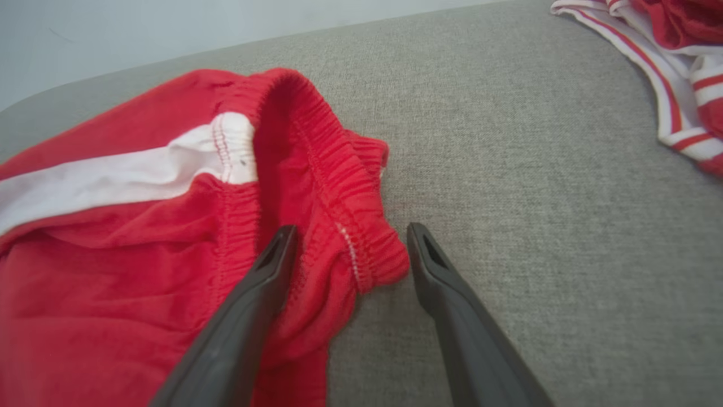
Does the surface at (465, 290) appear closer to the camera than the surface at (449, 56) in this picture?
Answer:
Yes
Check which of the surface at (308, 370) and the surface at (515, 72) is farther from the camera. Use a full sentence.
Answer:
Depth comparison of the surface at (308, 370) and the surface at (515, 72): the farther is the surface at (515, 72).
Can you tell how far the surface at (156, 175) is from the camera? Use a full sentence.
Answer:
The distance between the lens and the surface at (156, 175) is 0.110 meters.
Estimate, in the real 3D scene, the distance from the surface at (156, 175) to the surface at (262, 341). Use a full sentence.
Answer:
In the real scene, the surface at (156, 175) and the surface at (262, 341) are separated by 0.083 meters, point to point.
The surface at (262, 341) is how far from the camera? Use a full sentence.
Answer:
From the viewpoint of this photo, the surface at (262, 341) is 0.072 meters away.
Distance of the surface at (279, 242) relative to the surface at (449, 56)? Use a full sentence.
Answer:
The distance separating the surface at (449, 56) and the surface at (279, 242) is roughly 0.135 meters.
